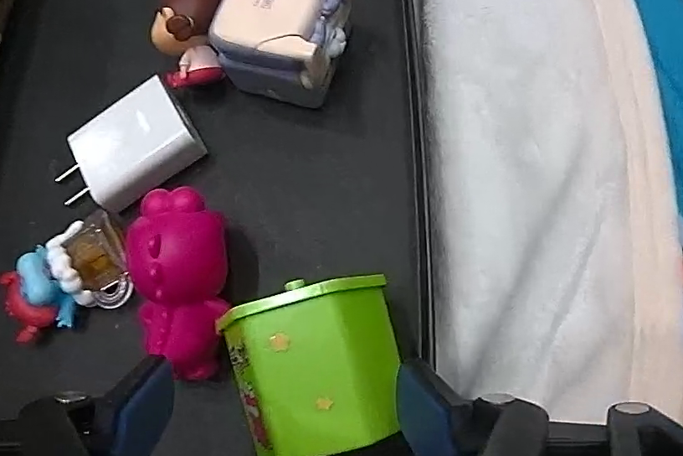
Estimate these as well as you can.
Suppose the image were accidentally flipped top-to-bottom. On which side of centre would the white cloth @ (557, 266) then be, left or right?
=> right
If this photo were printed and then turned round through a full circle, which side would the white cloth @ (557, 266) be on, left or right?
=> right
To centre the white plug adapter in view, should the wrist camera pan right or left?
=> left
